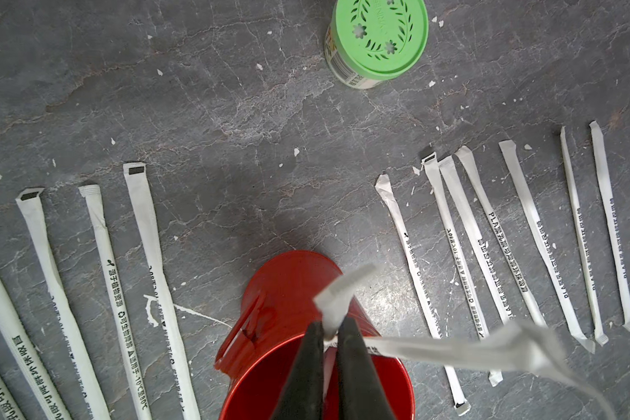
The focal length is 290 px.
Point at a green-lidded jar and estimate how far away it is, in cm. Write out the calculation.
Position in the image: (375, 39)
Opposite edges: (332, 16), (425, 44)
Size in the image = sqrt((425 - 332)^2 + (44 - 16)^2) = 97 px
True size ≈ 6.8 cm
Depth = focal length * true size / size in the image = 290 * 6.8 / 97 = 20.3 cm
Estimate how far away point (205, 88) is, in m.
0.218
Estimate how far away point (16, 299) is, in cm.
19.8
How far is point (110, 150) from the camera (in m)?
0.206
